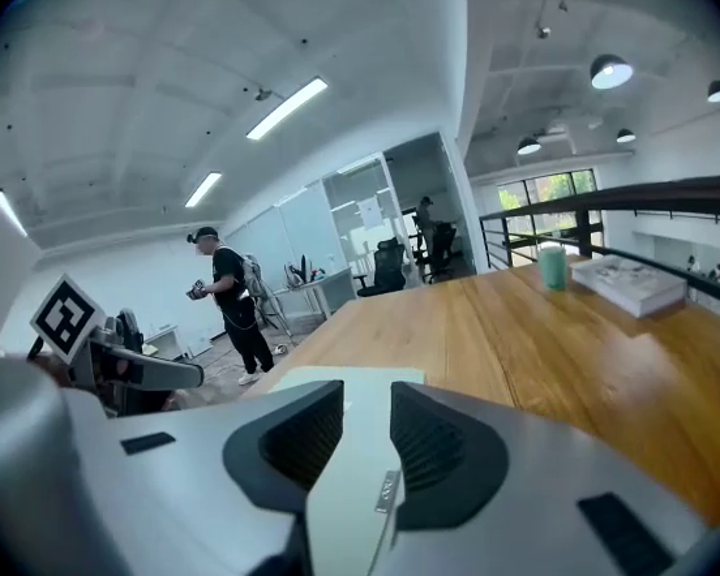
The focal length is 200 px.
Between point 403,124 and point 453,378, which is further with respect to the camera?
point 403,124

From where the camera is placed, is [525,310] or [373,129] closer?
[525,310]

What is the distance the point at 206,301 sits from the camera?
151.13 inches

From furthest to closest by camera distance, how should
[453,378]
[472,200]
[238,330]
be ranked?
1. [472,200]
2. [238,330]
3. [453,378]

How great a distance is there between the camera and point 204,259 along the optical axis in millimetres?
3939

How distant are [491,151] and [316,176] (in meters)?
4.337

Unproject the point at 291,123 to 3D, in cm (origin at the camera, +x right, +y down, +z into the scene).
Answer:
(-120.0, -285.6, 269.1)

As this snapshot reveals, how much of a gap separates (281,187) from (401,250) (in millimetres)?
2563

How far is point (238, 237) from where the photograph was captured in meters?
4.063

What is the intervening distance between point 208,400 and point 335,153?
3771 millimetres

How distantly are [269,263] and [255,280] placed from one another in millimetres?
2501

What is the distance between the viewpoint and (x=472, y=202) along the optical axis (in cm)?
227.4

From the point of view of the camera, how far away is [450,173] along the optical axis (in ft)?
7.978

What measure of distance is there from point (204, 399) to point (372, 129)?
13.643ft

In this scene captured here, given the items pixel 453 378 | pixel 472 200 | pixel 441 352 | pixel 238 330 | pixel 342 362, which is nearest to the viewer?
pixel 453 378

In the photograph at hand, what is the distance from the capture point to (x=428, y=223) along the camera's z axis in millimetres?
4109

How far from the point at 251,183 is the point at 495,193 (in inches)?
230.46

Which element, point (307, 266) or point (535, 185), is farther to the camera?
point (535, 185)

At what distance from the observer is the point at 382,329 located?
54.5cm

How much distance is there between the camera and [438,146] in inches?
98.67

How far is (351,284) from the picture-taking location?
10.810 ft

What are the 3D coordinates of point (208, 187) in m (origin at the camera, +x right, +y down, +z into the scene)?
(-2.517, -1.661, 2.548)

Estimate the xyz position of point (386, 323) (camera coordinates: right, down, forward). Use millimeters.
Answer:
(79, 106, 567)
